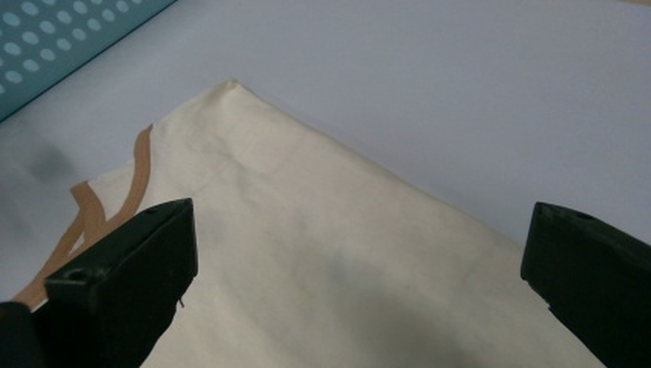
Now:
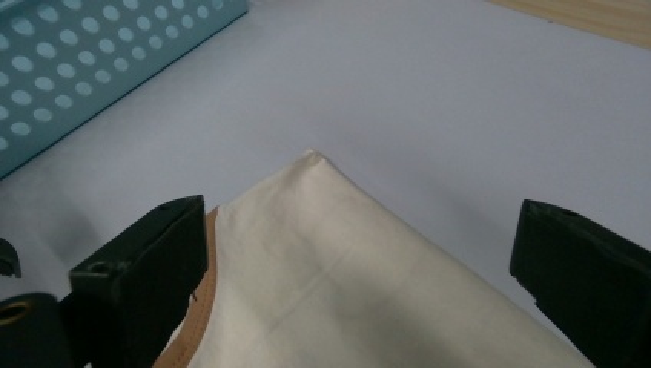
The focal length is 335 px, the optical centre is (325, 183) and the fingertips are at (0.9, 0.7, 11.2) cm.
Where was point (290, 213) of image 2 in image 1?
[211, 123]
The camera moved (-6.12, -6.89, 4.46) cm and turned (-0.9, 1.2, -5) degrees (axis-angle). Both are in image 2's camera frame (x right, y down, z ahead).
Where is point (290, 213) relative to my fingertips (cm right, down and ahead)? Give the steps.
Same point in image 1: (211, 123)
Lens distortion: small
Without the rotation = (211, 123) rotated by (0.9, -1.2, 5) degrees = (209, 107)
Parallax in y = 107 - 213 = -106 px
Pixels from centre = 107 - 183 = -76 px
Depth = (focal length · move down - pixels from centre · move ahead) / parallax = (335 · (-6.89) - (-76) · 4.46) / (-106) = (-2308.15 - (-338.96)) / (-106) = -1969.19 / (-106) = 18.6 cm
Right of the camera = (x - centre x) · depth / focal length = (290 - 325) · 18.6 / 335 = -1.9 cm
Down from the camera = (y - centre y) · depth / focal length = (213 - 183) · 18.6 / 335 = 1.7 cm
Offset = (right, down, depth) - fingertips = (-1.9, 1.7, 18.6) - (0.9, 0.7, 11.2) = (-2.8, 1.0, 7.4) cm
Between the fingers? no
